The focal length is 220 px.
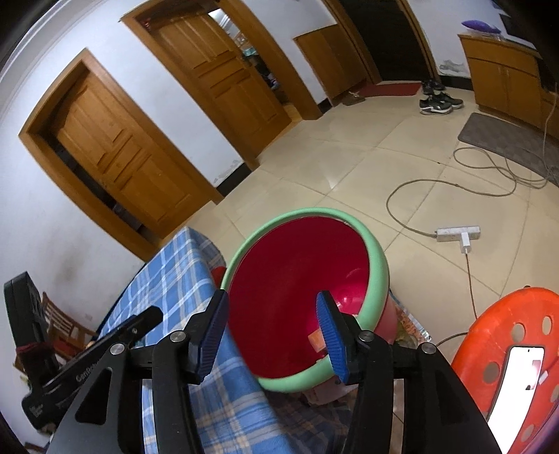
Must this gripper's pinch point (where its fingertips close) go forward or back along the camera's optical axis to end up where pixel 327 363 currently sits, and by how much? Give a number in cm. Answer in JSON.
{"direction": "forward", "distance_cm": 2.8}

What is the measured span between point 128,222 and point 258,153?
171.6 centimetres

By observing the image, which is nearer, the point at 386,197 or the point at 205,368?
the point at 205,368

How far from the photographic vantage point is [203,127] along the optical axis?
1.555 meters

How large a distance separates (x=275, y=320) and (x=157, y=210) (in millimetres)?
2075

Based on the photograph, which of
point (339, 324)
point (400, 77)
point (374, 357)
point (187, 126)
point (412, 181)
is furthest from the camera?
point (400, 77)

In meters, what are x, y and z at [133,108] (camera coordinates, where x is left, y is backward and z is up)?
(1.111, -1.194, 1.031)

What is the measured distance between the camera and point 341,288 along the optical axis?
43.7cm

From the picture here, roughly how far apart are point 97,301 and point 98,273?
1.243ft

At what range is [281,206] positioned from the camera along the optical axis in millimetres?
1344

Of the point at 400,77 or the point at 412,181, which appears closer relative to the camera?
the point at 412,181

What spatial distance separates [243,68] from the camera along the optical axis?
174.9 centimetres

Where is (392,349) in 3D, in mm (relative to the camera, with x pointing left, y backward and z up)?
(-48, -70, -45)

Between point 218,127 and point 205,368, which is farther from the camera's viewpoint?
point 218,127

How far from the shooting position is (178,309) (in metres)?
0.313

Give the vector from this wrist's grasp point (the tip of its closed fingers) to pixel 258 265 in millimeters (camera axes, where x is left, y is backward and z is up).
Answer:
(29, -233, -8)

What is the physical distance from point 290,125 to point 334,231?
2.305 m

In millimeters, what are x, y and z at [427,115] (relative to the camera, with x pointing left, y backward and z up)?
(-1101, -1075, 896)

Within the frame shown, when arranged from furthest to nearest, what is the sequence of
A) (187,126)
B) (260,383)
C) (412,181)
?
1. (187,126)
2. (412,181)
3. (260,383)

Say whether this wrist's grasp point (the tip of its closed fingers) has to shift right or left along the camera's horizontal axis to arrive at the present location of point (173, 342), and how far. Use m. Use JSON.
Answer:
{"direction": "left", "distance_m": 0.040}

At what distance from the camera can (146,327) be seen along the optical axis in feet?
0.497

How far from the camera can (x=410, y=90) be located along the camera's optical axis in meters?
1.402

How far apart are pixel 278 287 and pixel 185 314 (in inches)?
6.88

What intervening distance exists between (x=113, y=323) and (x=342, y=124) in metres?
1.967

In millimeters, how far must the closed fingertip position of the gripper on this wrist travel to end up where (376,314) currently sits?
96

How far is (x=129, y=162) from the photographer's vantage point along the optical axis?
5.317 feet

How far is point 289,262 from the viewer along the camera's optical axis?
0.377 metres
